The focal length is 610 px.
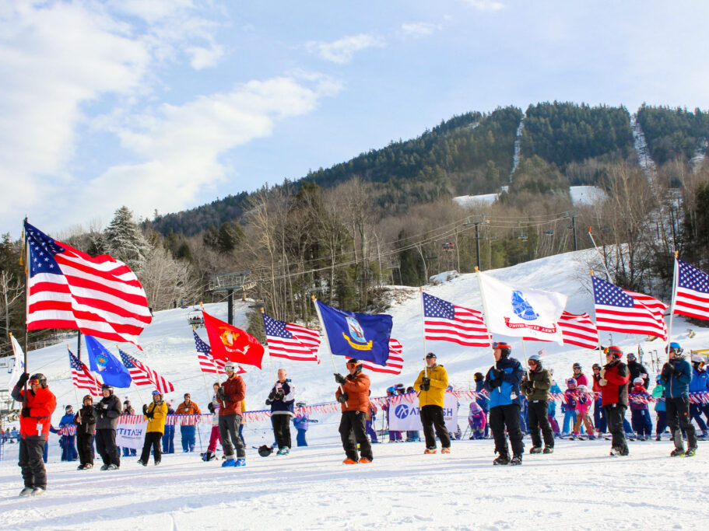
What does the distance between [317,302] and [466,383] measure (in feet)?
47.1

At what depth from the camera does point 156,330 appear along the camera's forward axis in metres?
46.6

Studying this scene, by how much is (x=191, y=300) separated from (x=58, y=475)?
213ft

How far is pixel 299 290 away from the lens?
49.5 m

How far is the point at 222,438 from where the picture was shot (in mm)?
10392

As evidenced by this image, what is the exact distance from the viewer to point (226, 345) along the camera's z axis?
14947 mm

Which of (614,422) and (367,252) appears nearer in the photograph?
(614,422)

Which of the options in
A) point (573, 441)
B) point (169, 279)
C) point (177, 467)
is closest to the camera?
point (177, 467)

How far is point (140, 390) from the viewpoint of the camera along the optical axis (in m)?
29.7

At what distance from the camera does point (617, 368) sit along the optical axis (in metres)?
9.28

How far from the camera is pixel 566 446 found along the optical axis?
36.5 feet

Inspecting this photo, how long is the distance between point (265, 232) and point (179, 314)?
11.3 m

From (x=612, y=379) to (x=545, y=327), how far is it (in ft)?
8.05

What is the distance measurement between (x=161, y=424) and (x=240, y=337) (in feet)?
14.3

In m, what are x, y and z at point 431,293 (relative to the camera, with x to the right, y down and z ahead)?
(5.55, 2.02, 44.12)

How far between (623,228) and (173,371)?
1214 inches

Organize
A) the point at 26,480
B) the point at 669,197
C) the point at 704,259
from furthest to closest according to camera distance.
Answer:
1. the point at 669,197
2. the point at 704,259
3. the point at 26,480

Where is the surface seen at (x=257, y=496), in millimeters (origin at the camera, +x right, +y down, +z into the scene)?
(-1038, 2464, 6528)

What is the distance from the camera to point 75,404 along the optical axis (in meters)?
29.1

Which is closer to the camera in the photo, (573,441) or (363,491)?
(363,491)

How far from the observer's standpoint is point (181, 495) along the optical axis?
6825mm

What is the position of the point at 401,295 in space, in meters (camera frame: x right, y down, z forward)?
(3.66, 2.38, 47.97)

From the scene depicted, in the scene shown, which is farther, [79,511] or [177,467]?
[177,467]
